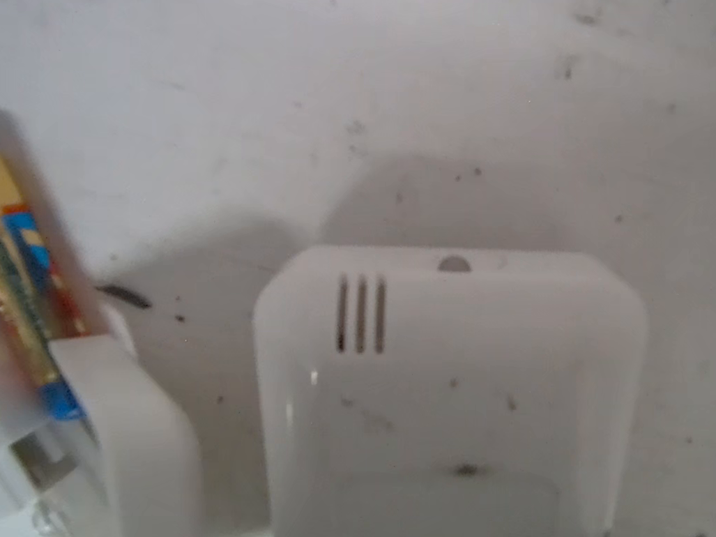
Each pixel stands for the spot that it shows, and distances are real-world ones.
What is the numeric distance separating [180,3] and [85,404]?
57 mm

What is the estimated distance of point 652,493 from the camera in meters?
0.079

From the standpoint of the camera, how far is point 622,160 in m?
0.070

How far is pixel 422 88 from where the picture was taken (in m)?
0.074

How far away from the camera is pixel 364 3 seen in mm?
73

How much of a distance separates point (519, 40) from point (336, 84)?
0.094 ft

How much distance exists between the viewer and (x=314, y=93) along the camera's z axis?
0.253ft

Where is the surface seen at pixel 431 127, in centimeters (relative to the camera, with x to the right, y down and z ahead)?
(1.2, -2.1, 7.5)

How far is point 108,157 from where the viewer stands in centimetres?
8.6

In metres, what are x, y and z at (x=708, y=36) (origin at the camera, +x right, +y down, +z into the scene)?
(0.052, -0.032, 0.064)

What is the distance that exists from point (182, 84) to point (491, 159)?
0.049 metres

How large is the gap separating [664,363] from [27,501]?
0.110 m

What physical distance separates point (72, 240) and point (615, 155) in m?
0.092

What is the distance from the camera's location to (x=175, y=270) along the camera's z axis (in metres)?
0.088

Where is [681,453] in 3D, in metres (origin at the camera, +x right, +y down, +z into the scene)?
(0.060, 0.032, 0.076)

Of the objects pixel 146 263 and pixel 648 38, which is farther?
pixel 146 263

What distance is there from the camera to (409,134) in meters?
0.076

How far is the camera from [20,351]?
8.9 cm

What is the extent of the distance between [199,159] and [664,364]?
8.5 centimetres

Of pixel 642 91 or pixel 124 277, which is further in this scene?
pixel 124 277
